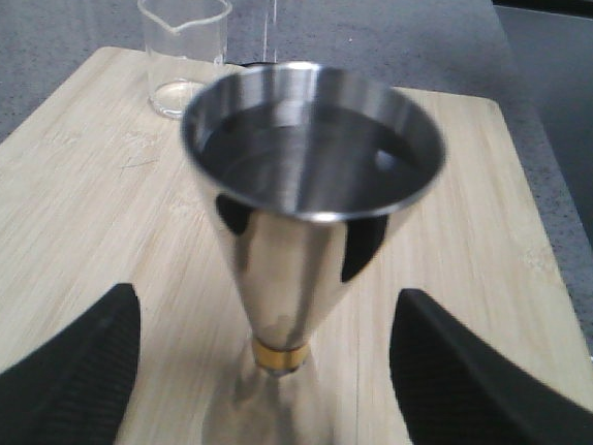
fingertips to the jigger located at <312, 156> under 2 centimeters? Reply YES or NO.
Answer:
NO
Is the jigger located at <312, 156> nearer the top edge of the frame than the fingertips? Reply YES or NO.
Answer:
YES
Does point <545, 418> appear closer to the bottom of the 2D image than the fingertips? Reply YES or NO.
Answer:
YES
